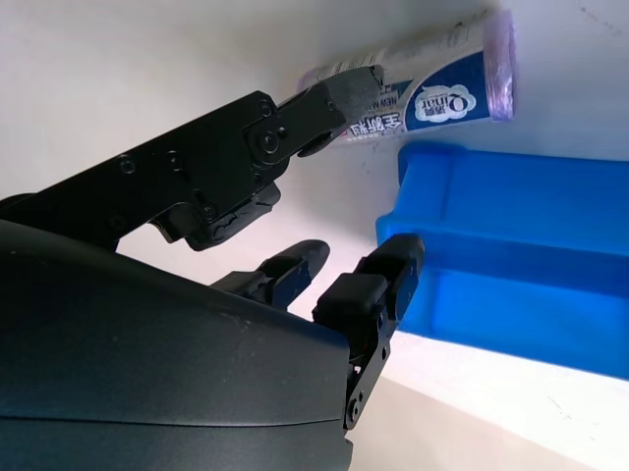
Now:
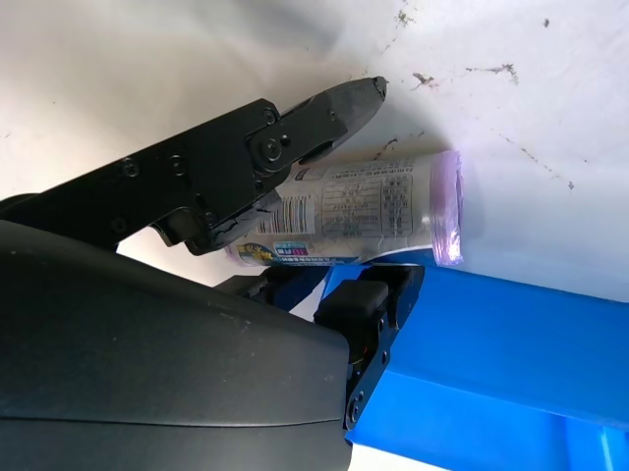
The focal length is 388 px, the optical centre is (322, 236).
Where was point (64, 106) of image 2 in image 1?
[168, 38]
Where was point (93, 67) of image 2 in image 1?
out of view
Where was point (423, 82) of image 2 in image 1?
out of view
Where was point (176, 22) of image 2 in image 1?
out of view
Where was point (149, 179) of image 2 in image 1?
on the gripper
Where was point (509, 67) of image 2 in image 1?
out of view
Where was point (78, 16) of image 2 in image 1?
out of view
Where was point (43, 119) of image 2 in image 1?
[151, 54]
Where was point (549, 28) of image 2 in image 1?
out of view
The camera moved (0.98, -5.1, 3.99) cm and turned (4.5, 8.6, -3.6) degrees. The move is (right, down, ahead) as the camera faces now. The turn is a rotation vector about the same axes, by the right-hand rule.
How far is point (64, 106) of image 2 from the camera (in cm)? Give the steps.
In image 1: (168, 38)
Lens distortion: small
With the camera's turn undone = (168, 38) rotated by (-4.5, -8.6, 3.6) degrees = (116, 51)
Parallax in y = 51 - 106 = -55 px
Pixels from centre = 51 - 236 = -185 px
Depth = (focal length × move down - pixels from centre × move ahead) / parallax = (388 × (-5.1) - (-185) × 3.99) / (-55) = (-1978.8 - (-738.15)) / (-55) = -1240.65 / (-55) = 22.6 cm
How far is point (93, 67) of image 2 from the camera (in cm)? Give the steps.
In image 1: out of view, so can't triangulate
Estimated depth ≈ 19.9 cm
